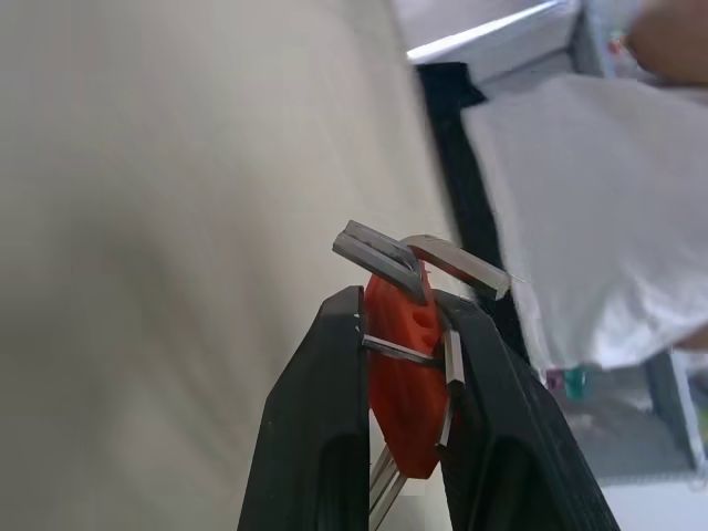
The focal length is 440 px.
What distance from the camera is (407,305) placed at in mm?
81

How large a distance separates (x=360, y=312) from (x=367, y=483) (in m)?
0.029

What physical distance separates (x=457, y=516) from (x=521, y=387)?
23mm

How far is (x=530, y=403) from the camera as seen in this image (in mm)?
63

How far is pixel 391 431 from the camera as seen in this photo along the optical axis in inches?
3.25

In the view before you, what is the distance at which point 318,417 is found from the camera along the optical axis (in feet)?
0.205

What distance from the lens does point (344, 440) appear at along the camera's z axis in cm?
6.0

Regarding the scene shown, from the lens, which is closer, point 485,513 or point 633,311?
point 485,513

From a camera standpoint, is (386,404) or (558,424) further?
(386,404)

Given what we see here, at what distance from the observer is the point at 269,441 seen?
2.44 inches

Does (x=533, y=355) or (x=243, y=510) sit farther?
(x=533, y=355)

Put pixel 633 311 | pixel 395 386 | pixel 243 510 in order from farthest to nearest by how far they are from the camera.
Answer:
pixel 633 311 > pixel 395 386 > pixel 243 510

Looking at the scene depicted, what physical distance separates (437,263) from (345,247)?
2.0cm

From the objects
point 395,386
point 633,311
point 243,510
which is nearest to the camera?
point 243,510

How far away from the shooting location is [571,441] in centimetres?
6.1

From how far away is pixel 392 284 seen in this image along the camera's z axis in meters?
0.084

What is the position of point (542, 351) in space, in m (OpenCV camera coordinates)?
(0.248, 0.108, 0.572)

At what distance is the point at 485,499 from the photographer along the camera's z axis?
0.205 ft

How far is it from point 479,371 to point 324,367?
0.024 m

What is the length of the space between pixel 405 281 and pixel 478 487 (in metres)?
0.036

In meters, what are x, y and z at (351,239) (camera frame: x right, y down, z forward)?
(-0.001, -0.006, 0.089)

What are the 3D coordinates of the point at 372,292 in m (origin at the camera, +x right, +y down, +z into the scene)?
(0.004, 0.005, 0.088)

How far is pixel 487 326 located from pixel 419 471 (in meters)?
0.028
